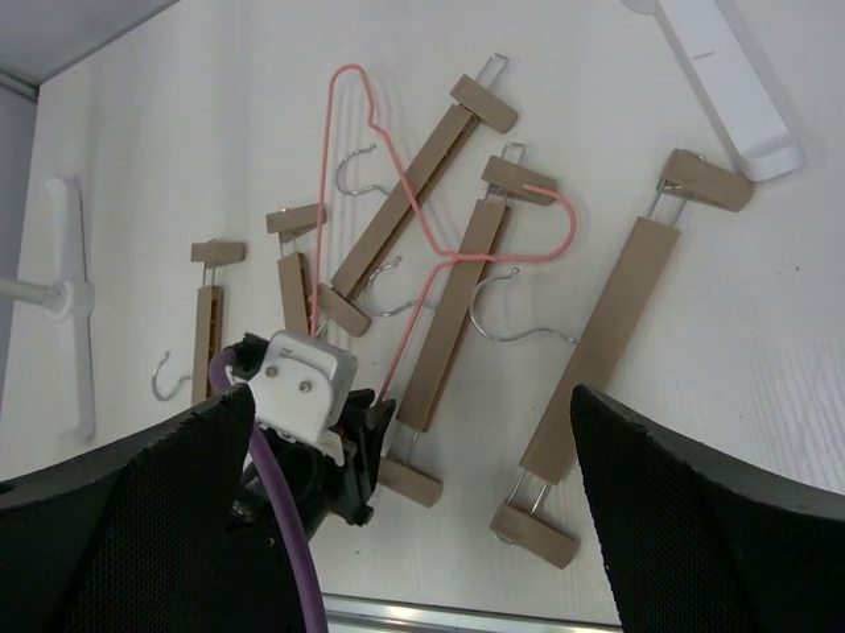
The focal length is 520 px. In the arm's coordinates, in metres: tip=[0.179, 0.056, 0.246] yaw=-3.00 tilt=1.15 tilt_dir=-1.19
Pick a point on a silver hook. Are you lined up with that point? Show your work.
Silver hook: pixel (365, 150)
Going straight down, the gripper lands at: (576, 418)
Gap right in the picture ≈ -0.177 m
Gap up in the picture ≈ 0.249 m
Picture right, in the arm's axes = (cos(yaw), sin(yaw)) = (cos(-3.00), sin(-3.00)) = (-0.990, -0.141)
Picture up, in the arm's axes = (-sin(yaw), cos(yaw)) = (0.141, -0.990)
Move = gap right × picture right + gap up × picture up = -0.177 × (-0.990, -0.141) + 0.249 × (0.141, -0.990) = (0.210, -0.222) m
Goal = tip + move = (0.179, 0.056) + (0.210, -0.222) = (0.389, -0.166) m
Distance to move = √(0.210² + (-0.222)²) = 0.306 m
Lined up (within 0.02 m)? 0.306 ≥ 0.02, so no
